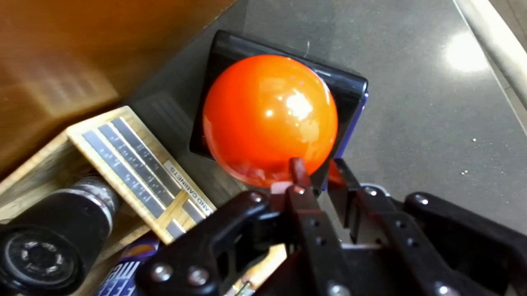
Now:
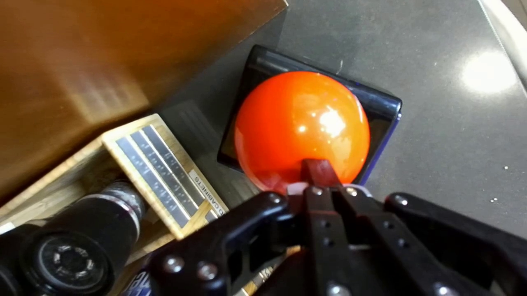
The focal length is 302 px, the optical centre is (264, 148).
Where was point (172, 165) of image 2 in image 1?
[145, 157]
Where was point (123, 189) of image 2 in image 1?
[93, 183]
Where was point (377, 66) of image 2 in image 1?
[344, 45]
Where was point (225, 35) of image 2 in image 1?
[183, 19]
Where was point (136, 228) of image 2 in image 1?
[108, 221]
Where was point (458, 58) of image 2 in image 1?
[422, 33]
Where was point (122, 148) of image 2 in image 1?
[89, 141]
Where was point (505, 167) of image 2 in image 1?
[474, 140]
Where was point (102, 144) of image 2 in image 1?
[67, 138]
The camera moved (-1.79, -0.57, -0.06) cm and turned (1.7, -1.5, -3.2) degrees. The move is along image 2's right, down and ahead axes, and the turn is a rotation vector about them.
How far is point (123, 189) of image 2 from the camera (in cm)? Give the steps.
In image 1: (93, 183)
Lens distortion: small
Without the rotation = (93, 183) rotated by (-1.7, 1.5, 3.2) degrees = (101, 182)
Disparity in x = 101 − 123 = -22 px
Pixels from centre = 101 − 264 = -163 px
Depth = (focal length × move right − pixels from centre × move ahead) / disparity = (302 × (-1.79) − (-163) × (-0.06)) / (-22) = (-540.58 − 9.78) / (-22) = -550.36 / (-22) = 25.0 cm
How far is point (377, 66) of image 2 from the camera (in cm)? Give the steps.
In image 1: (344, 45)
Lens distortion: small
Without the rotation = (344, 45) rotated by (-1.7, 1.5, 3.2) degrees = (357, 59)
Disparity in x = 357 − 377 = -20 px
Pixels from centre = 357 − 264 = 93 px
Depth = (focal length × move right − pixels from centre × move ahead) / disparity = (302 × (-1.79) − 93 × (-0.06)) / (-20) = (-540.58 − (-5.58)) / (-20) = -535 / (-20) = 26.8 cm
